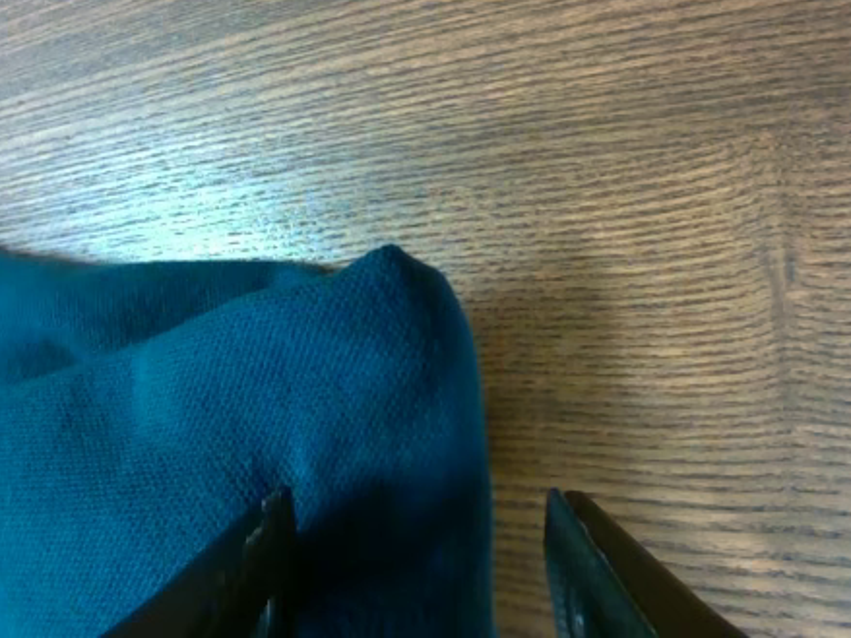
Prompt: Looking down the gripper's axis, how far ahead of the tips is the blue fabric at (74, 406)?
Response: 31 mm

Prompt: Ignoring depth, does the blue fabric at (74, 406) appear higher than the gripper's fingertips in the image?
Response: Yes

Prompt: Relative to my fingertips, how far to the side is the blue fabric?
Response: Left by 72 mm

